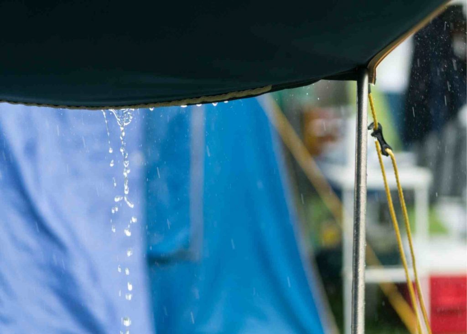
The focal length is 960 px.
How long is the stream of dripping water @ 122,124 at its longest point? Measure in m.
0.4 m
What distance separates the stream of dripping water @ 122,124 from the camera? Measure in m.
1.8 m
